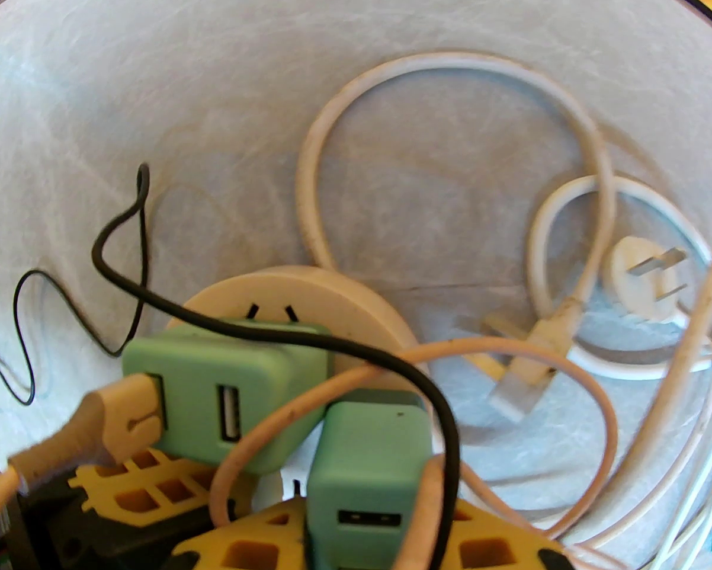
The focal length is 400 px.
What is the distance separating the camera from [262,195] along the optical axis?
0.497 ft

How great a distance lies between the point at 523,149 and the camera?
14.6cm

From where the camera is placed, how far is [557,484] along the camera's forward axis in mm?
150

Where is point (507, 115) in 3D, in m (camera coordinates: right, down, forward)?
(0.063, -0.071, 0.146)

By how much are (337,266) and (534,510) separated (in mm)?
145

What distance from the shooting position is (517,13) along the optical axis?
14.3 cm

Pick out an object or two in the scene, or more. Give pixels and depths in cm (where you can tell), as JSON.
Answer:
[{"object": "draped black cable", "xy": [388, 365]}, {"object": "round cream plastic socket", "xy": [353, 302], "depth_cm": 11.3}, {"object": "small green square plastic plug", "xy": [368, 472], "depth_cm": 6.7}]

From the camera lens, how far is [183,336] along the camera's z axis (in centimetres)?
8.4

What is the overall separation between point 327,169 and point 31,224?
6.61 inches

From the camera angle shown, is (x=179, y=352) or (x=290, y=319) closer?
(x=179, y=352)

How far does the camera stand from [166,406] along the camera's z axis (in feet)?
0.250

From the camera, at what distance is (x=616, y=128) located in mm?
143

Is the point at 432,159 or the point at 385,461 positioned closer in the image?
the point at 385,461

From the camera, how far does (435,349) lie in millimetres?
105

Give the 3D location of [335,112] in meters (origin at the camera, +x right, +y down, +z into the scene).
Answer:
(-0.008, -0.069, 0.147)

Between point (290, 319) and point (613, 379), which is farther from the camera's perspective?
point (613, 379)

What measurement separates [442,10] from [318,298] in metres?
0.143

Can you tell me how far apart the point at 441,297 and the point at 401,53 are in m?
0.104
